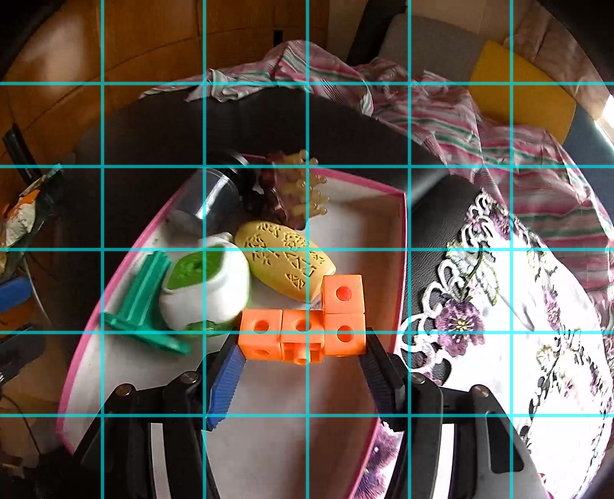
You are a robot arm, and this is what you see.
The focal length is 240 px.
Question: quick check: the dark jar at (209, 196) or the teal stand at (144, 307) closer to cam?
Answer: The teal stand is in front.

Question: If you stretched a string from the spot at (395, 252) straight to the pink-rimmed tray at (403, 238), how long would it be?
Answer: Around 0.012 meters.

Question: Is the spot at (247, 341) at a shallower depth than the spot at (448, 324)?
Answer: Yep

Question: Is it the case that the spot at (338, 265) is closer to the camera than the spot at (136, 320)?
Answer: Nope

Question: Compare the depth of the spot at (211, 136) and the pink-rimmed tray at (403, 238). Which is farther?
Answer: My answer is the spot at (211, 136).

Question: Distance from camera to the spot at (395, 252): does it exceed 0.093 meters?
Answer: Yep

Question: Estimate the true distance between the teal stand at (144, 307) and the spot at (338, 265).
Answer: Looks like 0.139 meters.

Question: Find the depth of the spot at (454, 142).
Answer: Its depth is about 0.367 meters.

